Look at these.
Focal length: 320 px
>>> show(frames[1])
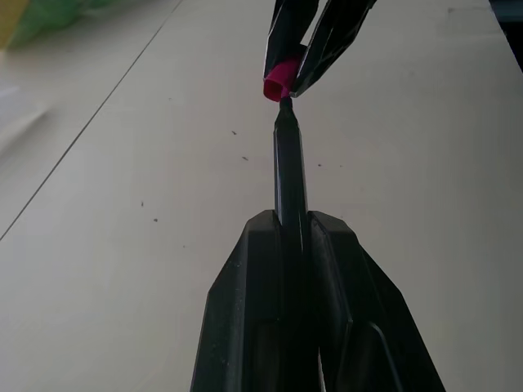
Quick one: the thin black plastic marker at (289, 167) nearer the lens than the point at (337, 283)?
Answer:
no
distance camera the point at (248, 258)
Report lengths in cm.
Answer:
6.7
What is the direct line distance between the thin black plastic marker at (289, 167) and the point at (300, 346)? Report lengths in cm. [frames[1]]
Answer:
4.9
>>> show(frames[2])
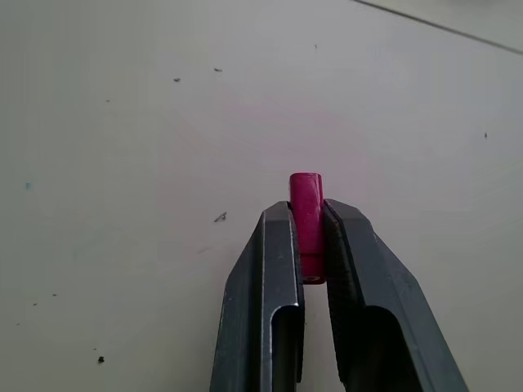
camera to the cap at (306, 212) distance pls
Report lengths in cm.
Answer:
9.3
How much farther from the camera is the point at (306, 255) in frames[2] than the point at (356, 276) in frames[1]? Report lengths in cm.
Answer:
2.4
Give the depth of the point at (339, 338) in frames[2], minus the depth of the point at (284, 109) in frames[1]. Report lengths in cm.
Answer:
-3.7
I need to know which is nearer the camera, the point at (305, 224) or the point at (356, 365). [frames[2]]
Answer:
point at (356, 365)
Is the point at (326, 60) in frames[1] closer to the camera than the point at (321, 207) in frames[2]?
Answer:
no
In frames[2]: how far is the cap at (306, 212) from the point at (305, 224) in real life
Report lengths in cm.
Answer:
0.4
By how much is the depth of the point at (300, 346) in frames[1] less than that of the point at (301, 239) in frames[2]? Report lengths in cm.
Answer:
2.0
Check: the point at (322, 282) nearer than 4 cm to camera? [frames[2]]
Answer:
no
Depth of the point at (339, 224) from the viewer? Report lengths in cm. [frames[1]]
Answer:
7.8
